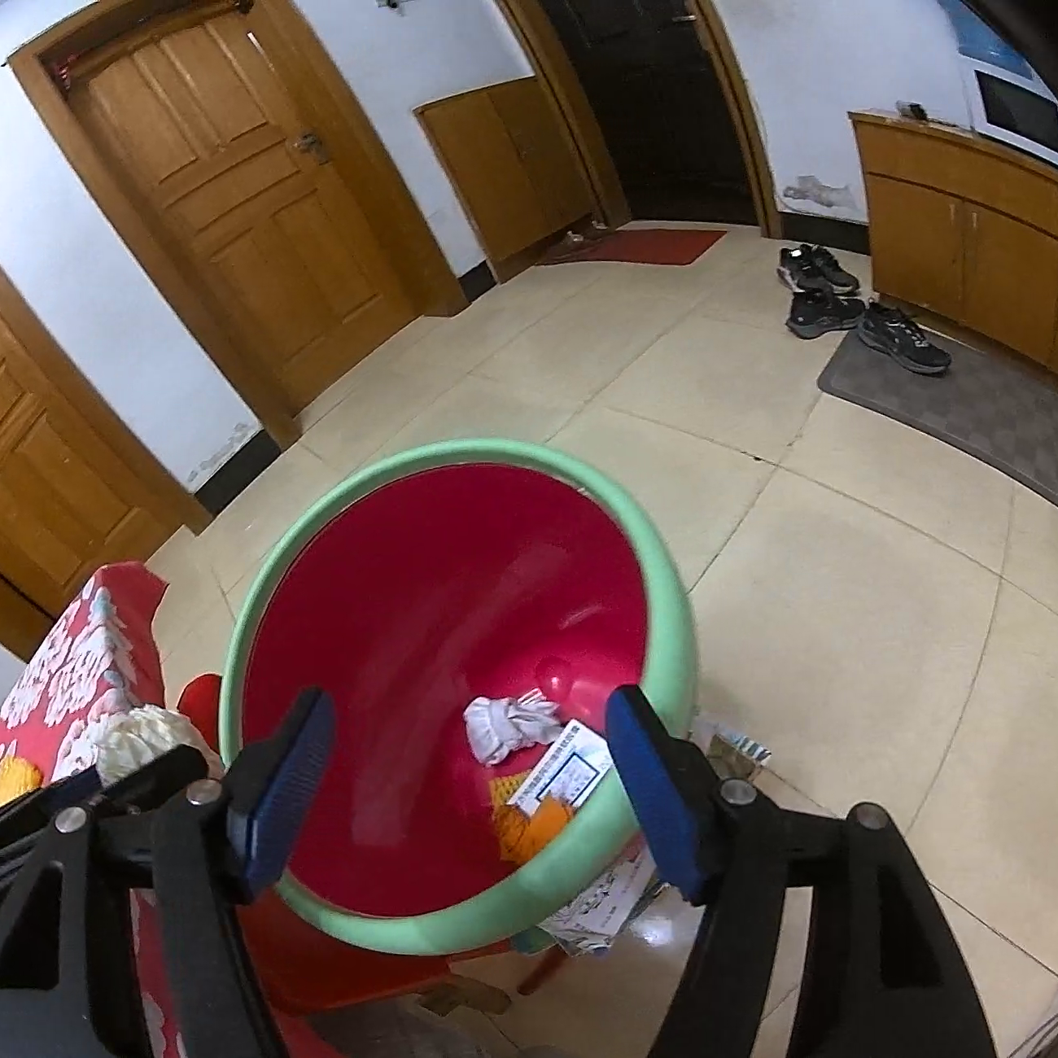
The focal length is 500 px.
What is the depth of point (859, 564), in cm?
61.6
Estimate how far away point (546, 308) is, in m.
1.600
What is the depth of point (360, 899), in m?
0.189
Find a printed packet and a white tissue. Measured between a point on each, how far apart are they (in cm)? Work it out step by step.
Printed packet: pixel (560, 773), depth ~ 34.9 cm
White tissue: pixel (507, 724), depth ~ 39.5 cm
Gap across the image ~ 4.5 cm
Depth gap = 39.5 - 34.9 = 4.6 cm
Distance = sqrt(gap across the image**2 + depth gap**2) = sqrt(4.5**2 + 4.6**2) = 6.4 cm
